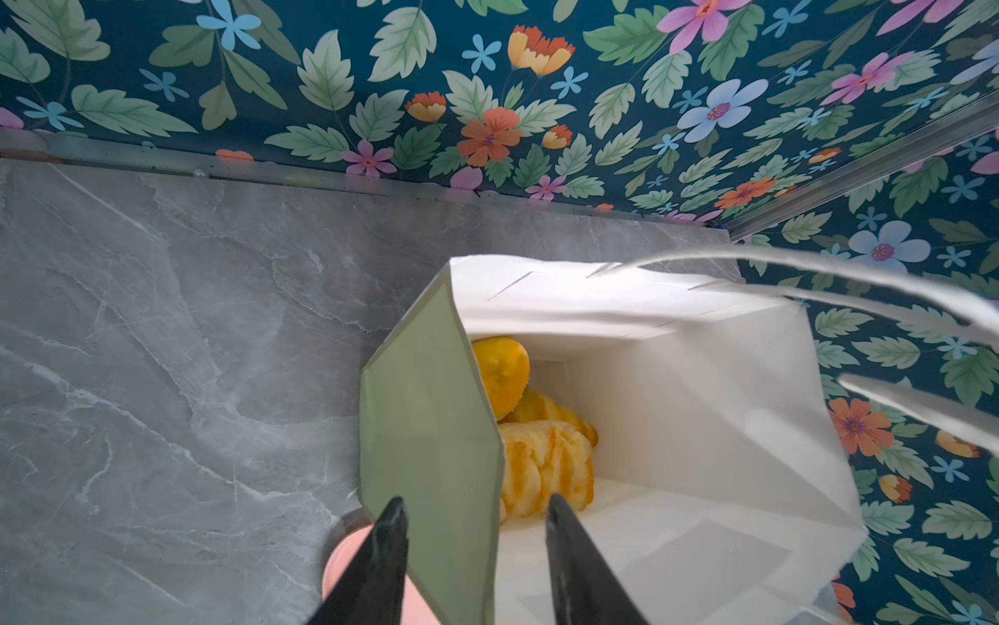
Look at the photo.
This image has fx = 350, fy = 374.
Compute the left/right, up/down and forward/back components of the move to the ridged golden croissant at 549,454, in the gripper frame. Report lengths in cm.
Move 5.4 cm right, 11.4 cm down and 12.6 cm forward.
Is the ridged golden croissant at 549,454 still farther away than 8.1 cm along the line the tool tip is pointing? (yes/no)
yes
